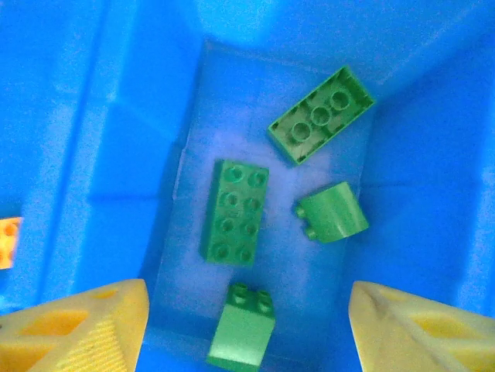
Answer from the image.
Prompt: If the green lego at pixel (336, 104) got shoved away from the green brick at pixel (237, 193), would it move to the right from the camera's view?
Response: yes

Prompt: To bring the green lego at pixel (336, 104) to the middle of the view, should the viewport pan left or right?
Response: right

Prompt: Printing this photo line by line beginning at the top, would the green lego at pixel (336, 104) start printing later than the green brick at pixel (237, 193)?
Response: no

